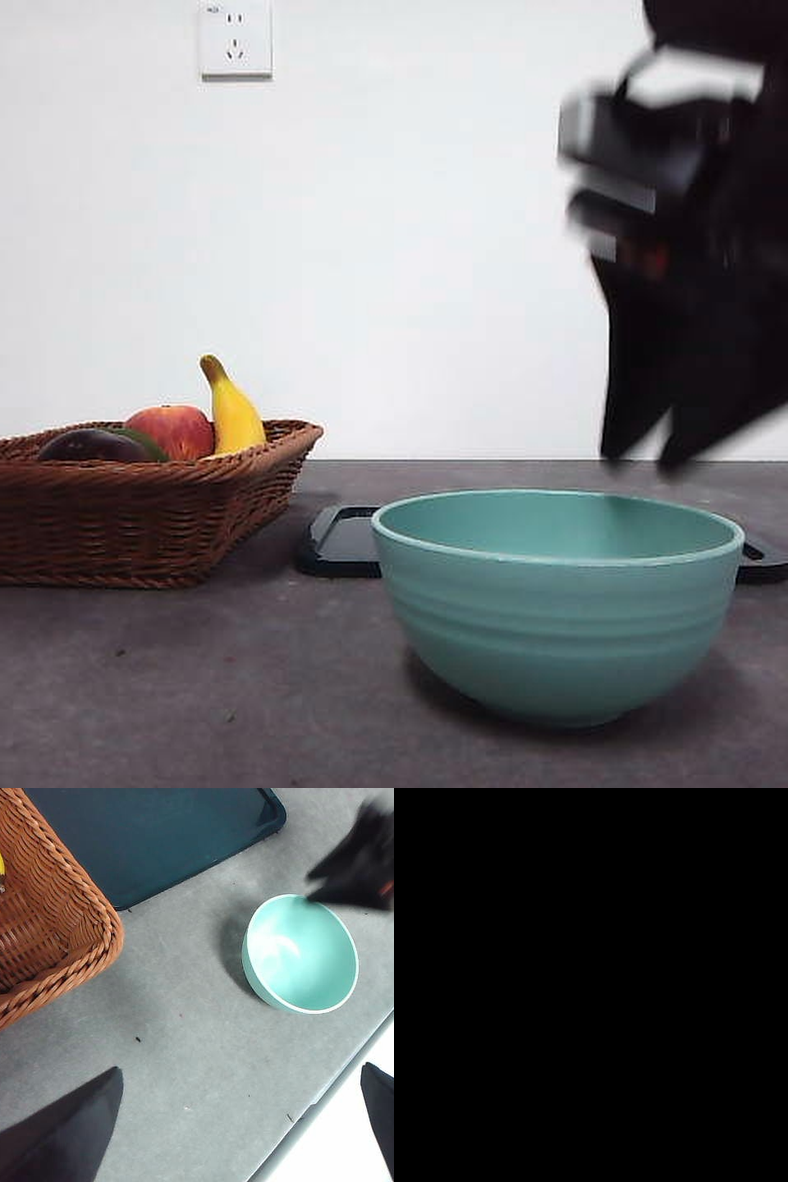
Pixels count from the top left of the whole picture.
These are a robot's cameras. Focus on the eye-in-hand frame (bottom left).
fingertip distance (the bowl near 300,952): 301 mm
